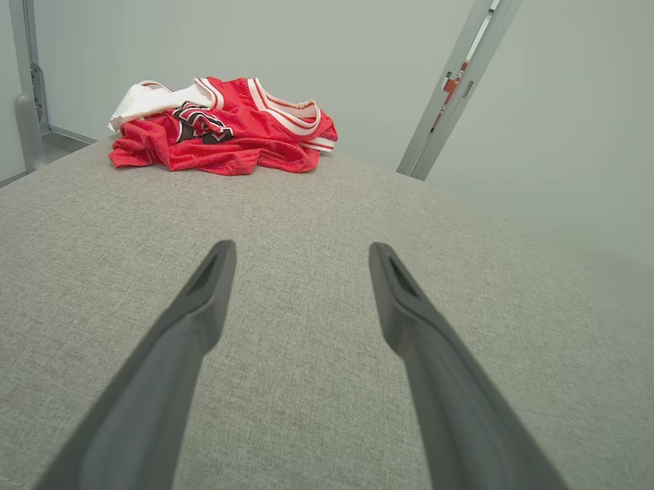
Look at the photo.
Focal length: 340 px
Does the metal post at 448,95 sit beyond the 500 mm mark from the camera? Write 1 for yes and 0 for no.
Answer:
1
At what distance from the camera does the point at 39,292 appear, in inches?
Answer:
approx. 7.0 in
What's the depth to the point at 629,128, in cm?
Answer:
approx. 72.3 cm
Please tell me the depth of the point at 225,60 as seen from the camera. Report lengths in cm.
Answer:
approx. 73.8 cm
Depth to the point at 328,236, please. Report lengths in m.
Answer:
approx. 0.299 m
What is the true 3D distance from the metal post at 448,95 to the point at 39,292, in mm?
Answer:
approx. 788 mm
